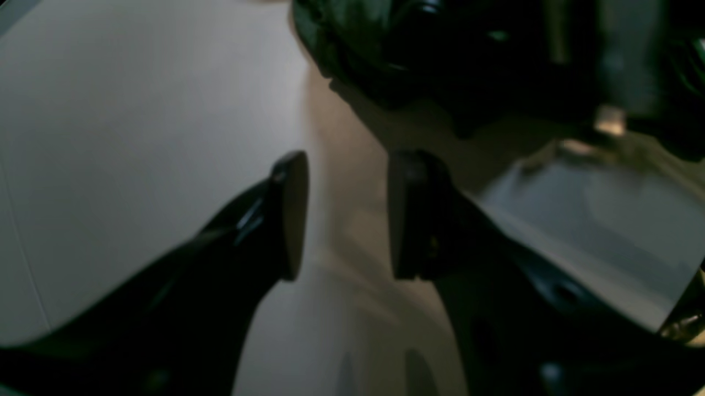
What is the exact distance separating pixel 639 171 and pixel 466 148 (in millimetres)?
117

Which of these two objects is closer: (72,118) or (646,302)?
(646,302)

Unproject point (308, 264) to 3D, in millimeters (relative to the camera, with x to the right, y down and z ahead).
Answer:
(-31, 40, 187)

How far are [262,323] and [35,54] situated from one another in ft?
1.078

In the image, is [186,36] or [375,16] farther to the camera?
[186,36]

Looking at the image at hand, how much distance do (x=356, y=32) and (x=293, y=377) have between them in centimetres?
21.9

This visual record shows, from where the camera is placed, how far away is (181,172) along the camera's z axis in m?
0.215

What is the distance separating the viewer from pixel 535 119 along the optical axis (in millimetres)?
220

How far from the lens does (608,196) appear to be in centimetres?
19.6

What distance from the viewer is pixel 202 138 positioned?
22.5cm

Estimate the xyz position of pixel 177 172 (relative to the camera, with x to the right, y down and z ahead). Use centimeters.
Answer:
(-13.1, -2.1, 21.5)

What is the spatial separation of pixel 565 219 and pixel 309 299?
0.169m

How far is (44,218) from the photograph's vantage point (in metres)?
0.206

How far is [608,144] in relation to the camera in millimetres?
210

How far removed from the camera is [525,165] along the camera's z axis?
207 millimetres

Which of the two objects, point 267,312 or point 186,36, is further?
point 186,36

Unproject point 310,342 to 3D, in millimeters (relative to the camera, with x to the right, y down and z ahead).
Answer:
(-28, 81, 171)

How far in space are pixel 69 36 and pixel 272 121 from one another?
22.9 centimetres

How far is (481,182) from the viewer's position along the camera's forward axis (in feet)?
0.666

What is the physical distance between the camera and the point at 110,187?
0.213 meters

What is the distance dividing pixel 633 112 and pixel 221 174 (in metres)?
0.290
